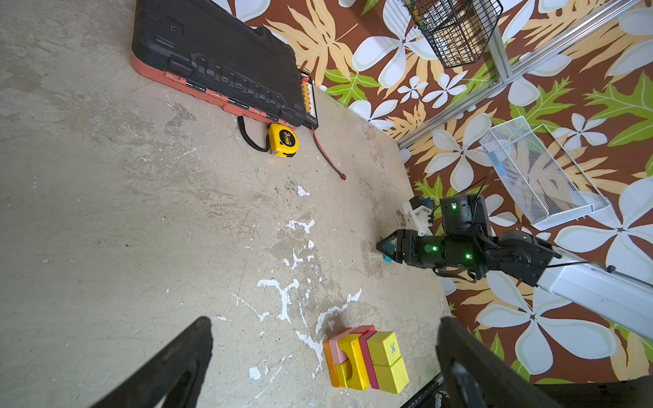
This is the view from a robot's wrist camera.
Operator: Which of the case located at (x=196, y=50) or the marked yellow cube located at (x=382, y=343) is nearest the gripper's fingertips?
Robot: marked yellow cube
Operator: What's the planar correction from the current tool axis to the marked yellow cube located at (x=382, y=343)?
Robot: 3.0 inches to the right, 7.9 inches down
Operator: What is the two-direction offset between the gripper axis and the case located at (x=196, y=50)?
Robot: 6.9 inches to the left, 4.8 inches up
